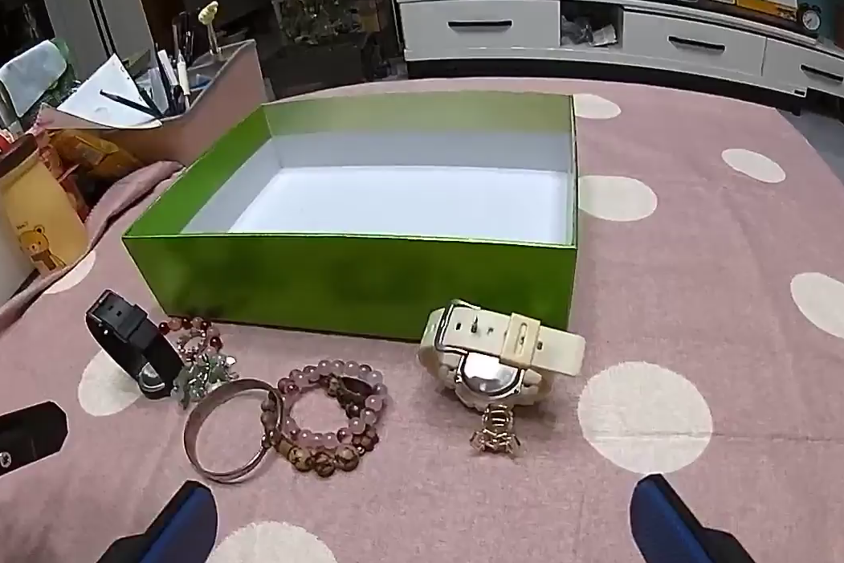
**Is it the green box or the cream watch at (484, 346) that's closer to the camera?**
the cream watch

**Can I get the width of the cream watch at (484, 346)? Roughly is fine.**
roughly 6 cm

**closer to camera: the black watch at (119, 324) or the yellow bottle?**
the black watch

